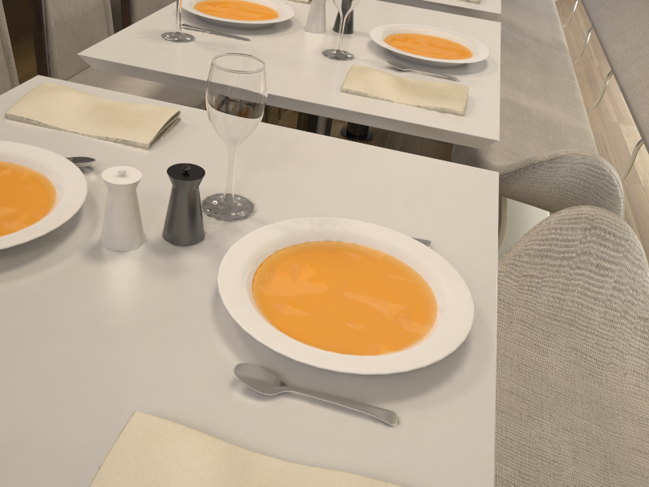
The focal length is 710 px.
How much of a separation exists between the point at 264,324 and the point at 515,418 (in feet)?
1.80

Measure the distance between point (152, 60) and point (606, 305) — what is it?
1083 millimetres

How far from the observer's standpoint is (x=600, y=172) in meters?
1.65

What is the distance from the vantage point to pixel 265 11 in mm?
1970

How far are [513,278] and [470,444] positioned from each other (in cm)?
70

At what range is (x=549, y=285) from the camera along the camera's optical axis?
1389 mm

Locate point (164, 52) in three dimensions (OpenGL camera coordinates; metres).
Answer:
(-0.37, 0.45, -1.63)

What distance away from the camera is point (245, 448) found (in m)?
0.70

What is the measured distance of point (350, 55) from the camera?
1.78 meters

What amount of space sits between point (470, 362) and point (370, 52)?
117cm

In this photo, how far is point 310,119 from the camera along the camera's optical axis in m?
2.00

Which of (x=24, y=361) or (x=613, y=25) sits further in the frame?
(x=613, y=25)

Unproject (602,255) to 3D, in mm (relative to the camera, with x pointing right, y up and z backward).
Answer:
(534, -22, -1383)

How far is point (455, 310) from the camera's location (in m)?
0.88

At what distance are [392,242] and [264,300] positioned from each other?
22 centimetres

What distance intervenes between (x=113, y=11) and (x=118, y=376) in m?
3.08

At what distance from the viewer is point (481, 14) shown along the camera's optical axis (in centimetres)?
242

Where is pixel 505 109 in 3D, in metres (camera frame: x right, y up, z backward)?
(0.60, 0.45, -2.36)

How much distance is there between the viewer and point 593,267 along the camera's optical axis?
139 centimetres

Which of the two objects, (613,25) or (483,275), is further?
(613,25)

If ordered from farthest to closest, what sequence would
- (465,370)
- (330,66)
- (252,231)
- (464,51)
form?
(464,51)
(330,66)
(252,231)
(465,370)

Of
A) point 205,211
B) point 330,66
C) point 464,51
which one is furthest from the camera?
point 464,51

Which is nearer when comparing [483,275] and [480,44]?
[483,275]
